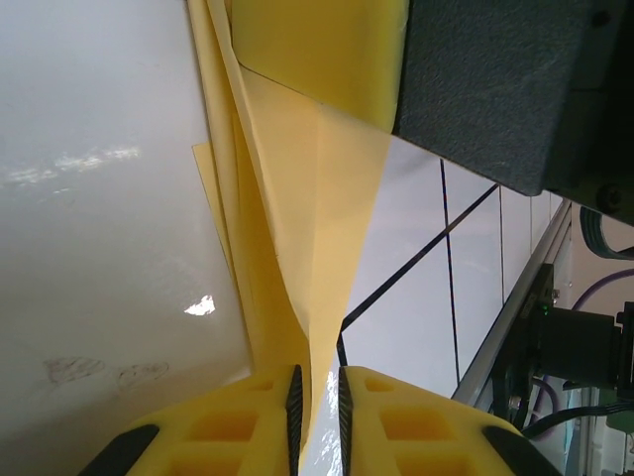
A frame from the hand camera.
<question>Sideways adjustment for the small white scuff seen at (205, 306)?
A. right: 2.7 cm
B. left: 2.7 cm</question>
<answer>B. left: 2.7 cm</answer>
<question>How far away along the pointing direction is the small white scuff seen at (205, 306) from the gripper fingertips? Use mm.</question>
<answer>6 mm.</answer>
